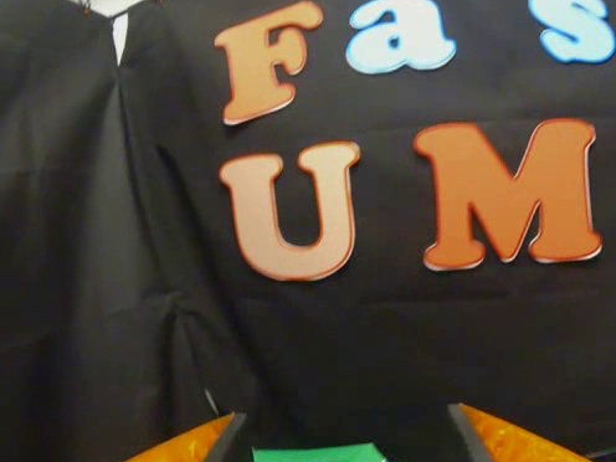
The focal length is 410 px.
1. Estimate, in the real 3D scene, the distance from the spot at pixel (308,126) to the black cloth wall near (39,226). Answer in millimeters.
662
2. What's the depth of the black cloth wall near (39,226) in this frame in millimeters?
757
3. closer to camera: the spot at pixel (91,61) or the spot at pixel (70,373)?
spot at pixel (70,373)
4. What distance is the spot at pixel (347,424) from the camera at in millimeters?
941
